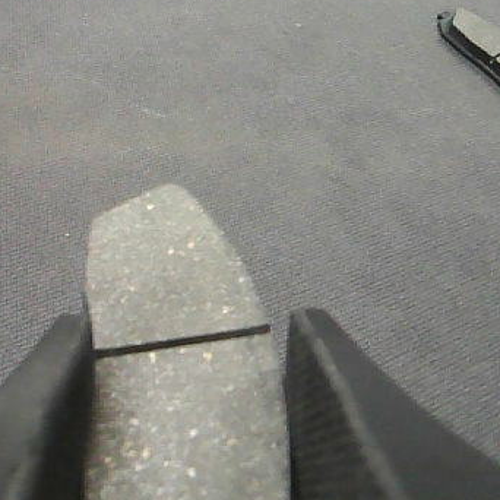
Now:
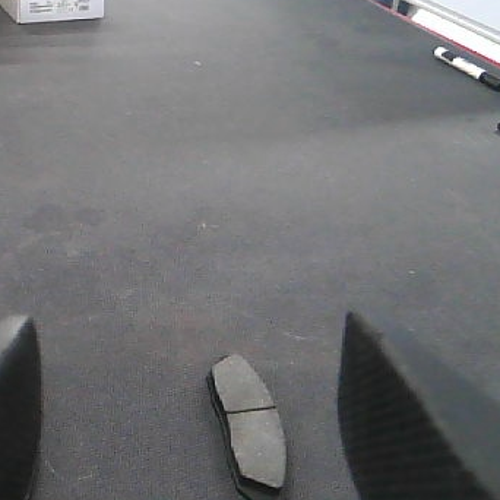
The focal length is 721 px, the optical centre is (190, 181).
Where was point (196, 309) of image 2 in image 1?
[34, 79]
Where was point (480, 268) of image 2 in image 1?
[375, 18]
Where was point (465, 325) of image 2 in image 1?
[351, 92]
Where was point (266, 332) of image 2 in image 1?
[120, 108]
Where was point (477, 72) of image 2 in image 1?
out of view
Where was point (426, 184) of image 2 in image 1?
out of view
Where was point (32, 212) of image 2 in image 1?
out of view
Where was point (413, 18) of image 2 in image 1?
out of view
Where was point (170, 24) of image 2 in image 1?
out of view
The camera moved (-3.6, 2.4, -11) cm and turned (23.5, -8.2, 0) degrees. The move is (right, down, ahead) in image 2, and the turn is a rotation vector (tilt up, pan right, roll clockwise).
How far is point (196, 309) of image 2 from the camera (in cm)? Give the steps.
Match in image 1: (34, 79)
Lens distortion: small
Without the rotation = (34, 79) rotated by (-23.5, 8.2, 0) degrees = (138, 380)
Shift in y = 380 - 309 = 71 px
Pixels from centre = 380 - 181 = 199 px
Depth = (focal length × move down - pixels from centre × move ahead) / shift = (721 × 2.4 - 199 × (-11)) / 71 = (1730.4 - (-2189)) / 71 = 3919.4 / 71 = 55.2 cm
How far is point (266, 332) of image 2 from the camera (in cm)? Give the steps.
Match in image 1: (120, 108)
Lens distortion: small
Without the rotation = (120, 108) rotated by (-23.5, 8.2, 0) degrees = (224, 412)
Shift in y = 412 - 332 = 80 px
Pixels from centre = 412 - 181 = 231 px
Depth = (focal length × move down - pixels from centre × move ahead) / shift = (721 × 2.4 - 231 × (-11)) / 80 = (1730.4 - (-2541)) / 80 = 4271.4 / 80 = 53.4 cm
